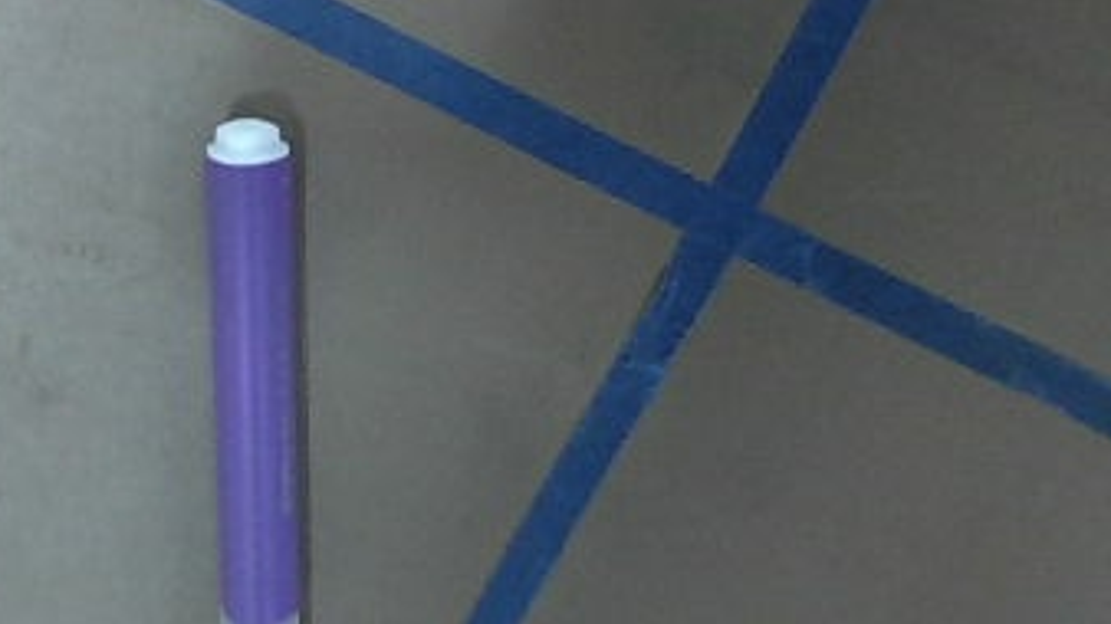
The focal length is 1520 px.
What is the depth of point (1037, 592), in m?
0.303
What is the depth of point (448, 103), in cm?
28.3
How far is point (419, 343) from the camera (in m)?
0.294
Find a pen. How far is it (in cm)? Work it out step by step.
Position in the image: (251, 454)
Edges: (215, 457), (304, 455)
Size in the image = sqrt((304 - 215)**2 + (457 - 455)**2) = 89 px
Physical size ~ 1.7 cm
Distance from the camera = focal length * physical size / size in the image = 1520 * 1.7 / 89 = 29.0 cm
